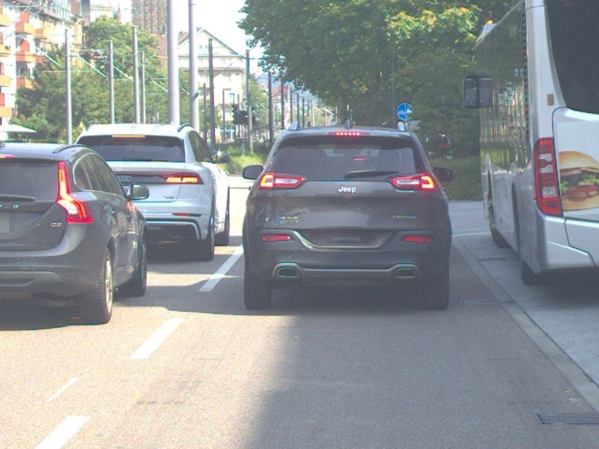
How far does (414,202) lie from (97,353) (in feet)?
12.4

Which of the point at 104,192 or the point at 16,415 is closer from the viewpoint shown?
the point at 16,415

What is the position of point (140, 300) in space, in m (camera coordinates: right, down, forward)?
(-1.49, 0.71, 19.06)

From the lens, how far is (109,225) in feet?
53.0

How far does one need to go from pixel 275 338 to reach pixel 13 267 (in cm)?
214

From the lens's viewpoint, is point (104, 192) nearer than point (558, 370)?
No

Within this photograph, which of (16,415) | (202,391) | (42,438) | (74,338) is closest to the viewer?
(42,438)

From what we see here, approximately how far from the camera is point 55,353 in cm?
1459

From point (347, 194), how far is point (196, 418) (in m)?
6.17

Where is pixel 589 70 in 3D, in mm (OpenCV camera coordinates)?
(2499, -1317, 17298)

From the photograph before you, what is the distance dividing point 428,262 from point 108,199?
2.82 meters

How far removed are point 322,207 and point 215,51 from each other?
49053 mm

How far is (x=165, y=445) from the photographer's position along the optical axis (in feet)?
33.4

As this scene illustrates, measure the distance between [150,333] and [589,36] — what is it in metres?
4.63

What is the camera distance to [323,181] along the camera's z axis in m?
17.3

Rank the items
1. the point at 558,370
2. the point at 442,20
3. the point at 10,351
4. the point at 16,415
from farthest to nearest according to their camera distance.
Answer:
the point at 442,20 → the point at 10,351 → the point at 558,370 → the point at 16,415

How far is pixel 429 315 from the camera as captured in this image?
17569 millimetres

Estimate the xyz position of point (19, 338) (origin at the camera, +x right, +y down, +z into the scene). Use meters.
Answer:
(-2.14, 0.87, 15.59)

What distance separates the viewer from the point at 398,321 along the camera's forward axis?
56.1ft

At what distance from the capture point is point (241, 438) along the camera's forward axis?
10515mm

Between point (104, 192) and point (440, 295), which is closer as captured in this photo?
point (104, 192)

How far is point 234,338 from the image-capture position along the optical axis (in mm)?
15516

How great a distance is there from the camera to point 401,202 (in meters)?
17.3
